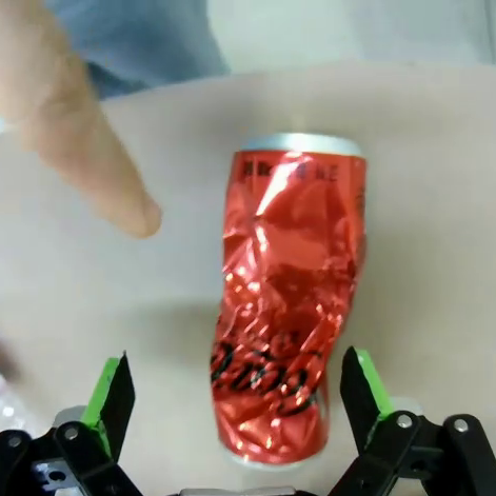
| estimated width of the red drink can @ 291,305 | 4.7 cm |
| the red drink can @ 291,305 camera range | 13.2 cm |
